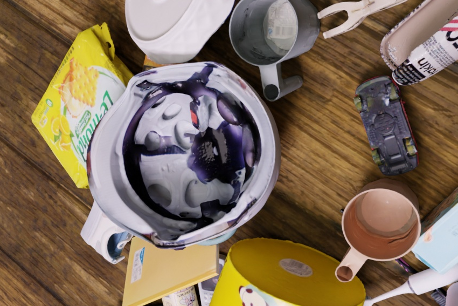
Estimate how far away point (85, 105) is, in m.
0.755
